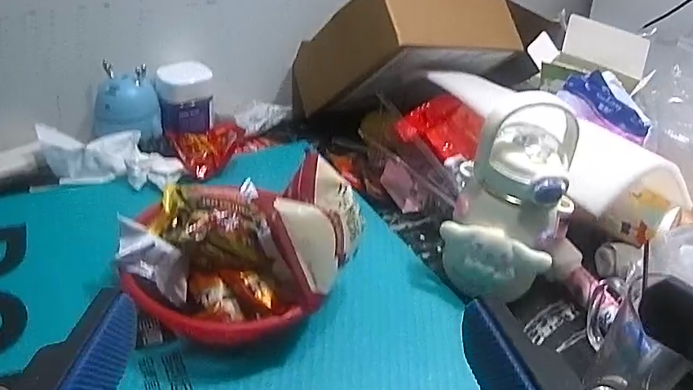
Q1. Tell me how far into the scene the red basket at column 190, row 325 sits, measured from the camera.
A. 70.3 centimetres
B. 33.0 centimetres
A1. B.

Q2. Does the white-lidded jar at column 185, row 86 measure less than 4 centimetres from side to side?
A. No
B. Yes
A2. A.

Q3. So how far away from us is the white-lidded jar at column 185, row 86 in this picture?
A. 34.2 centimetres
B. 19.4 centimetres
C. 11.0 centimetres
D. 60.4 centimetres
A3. D.

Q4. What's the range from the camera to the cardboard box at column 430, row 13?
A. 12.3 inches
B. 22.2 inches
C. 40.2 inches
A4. B.

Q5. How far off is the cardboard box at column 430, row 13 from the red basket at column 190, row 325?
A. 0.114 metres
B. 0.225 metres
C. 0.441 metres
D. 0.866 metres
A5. C.

